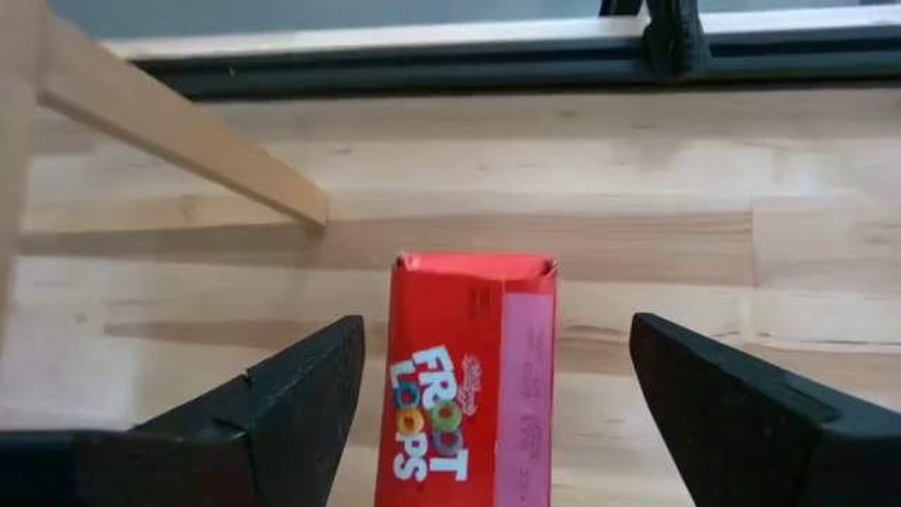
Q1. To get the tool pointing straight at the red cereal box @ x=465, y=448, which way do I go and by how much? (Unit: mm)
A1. 9 mm to the left, then 19 mm down

